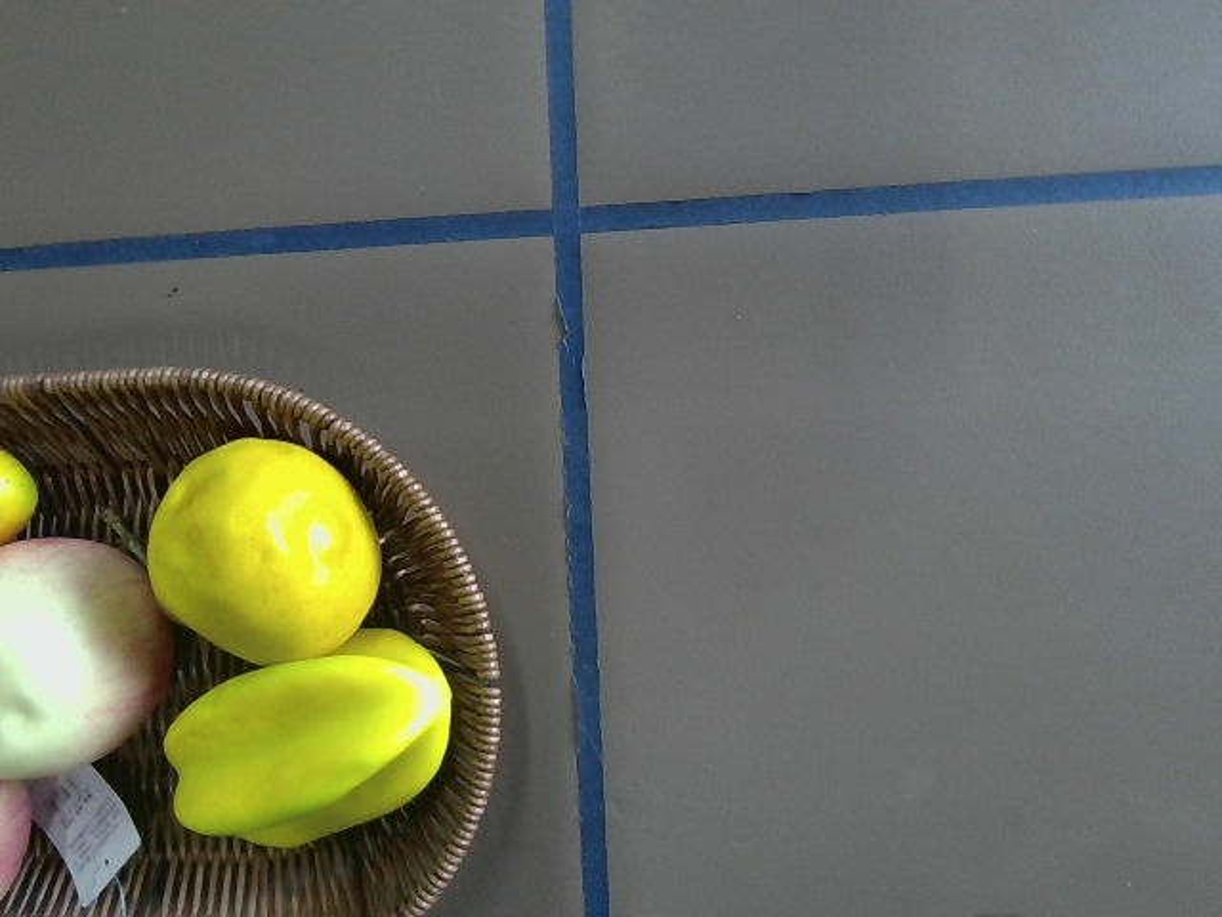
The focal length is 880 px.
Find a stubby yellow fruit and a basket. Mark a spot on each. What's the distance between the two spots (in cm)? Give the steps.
Stubby yellow fruit: at (264, 554), depth: about 27.1 cm
Basket: at (104, 438), depth: about 33.2 cm
Offset across the image: about 9.3 cm
Depth offset = 33.2 - 27.1 = 6.1 cm
Straight-line distance = sqrt(offset across the image^2 + depth offset^2) = sqrt(9.3^2 + 6.1^2) = 11.1 cm
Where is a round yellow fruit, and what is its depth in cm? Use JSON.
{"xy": [20, 491], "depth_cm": 31.8}
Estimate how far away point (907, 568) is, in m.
0.334
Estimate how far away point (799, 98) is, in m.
0.327
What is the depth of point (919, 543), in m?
0.333
